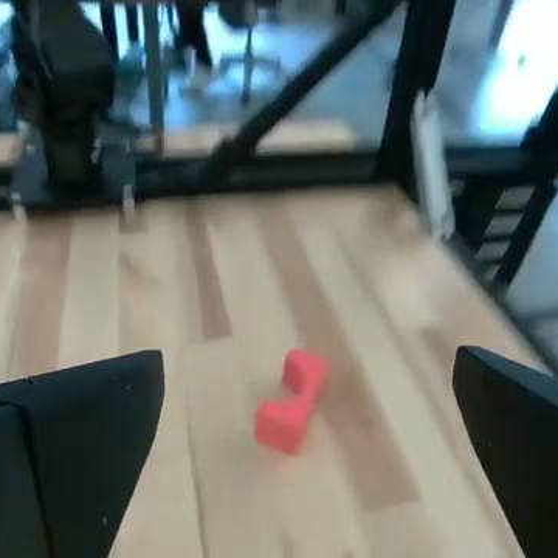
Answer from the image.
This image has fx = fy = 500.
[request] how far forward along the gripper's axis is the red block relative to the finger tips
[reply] About 17.4 centimetres, forward only.
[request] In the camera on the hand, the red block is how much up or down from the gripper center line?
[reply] 12.4 centimetres down in the tool frame.
